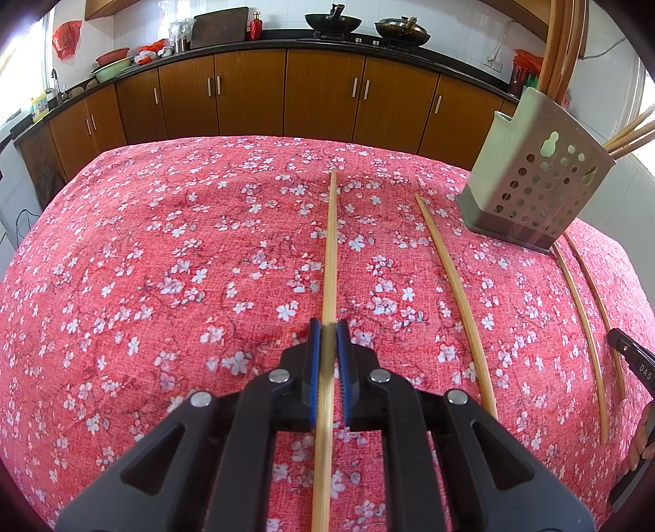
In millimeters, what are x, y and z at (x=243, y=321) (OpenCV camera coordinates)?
(-44, 29, 128)

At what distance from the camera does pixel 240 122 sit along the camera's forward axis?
1.173 meters

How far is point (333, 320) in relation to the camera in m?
0.129

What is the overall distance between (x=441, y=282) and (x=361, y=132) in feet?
4.260

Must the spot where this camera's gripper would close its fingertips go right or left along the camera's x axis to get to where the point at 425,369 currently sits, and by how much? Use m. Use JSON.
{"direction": "right", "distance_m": 0.054}

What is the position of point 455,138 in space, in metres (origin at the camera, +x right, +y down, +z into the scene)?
(0.734, -0.737, 1.161)

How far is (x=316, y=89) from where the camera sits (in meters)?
1.032

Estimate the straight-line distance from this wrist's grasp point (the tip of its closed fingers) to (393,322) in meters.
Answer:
0.040

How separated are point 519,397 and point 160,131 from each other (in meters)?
1.833

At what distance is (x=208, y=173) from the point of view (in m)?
0.214

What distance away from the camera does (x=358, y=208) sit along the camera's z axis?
0.654 feet

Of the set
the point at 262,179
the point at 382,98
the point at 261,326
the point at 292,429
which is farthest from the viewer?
the point at 382,98

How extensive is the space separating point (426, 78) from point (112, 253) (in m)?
1.393

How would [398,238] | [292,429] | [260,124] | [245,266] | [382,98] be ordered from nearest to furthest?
[292,429], [245,266], [398,238], [382,98], [260,124]

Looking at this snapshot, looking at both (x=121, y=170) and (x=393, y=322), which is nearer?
(x=393, y=322)

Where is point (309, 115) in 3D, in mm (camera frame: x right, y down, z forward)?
(-87, -798, 1151)

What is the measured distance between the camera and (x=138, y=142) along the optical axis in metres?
1.194

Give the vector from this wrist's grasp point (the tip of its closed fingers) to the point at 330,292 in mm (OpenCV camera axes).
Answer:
(3, -21, 10)

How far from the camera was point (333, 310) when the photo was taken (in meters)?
0.134

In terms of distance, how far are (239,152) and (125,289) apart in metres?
0.186

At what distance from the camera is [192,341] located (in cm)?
11.6

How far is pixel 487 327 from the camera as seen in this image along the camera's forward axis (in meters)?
0.140

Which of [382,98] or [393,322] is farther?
[382,98]

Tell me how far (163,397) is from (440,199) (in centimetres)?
27.2

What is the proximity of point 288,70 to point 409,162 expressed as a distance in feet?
3.684

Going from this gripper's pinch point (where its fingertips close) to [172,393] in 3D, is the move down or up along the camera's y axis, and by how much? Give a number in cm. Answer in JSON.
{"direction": "down", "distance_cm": 2.8}

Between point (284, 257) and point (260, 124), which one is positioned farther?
point (260, 124)
